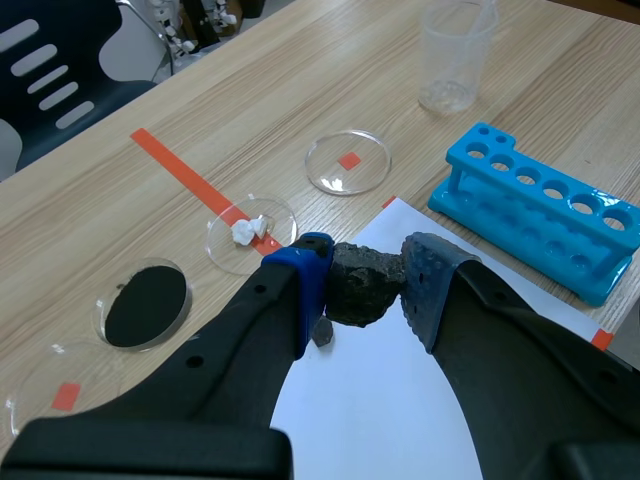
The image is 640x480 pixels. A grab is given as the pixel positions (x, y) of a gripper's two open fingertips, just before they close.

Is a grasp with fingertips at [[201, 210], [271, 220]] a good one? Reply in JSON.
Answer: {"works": false, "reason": "slips"}

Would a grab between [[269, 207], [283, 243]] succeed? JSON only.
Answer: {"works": false, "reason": "slips"}

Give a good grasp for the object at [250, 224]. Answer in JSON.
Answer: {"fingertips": [[245, 216], [259, 252]]}

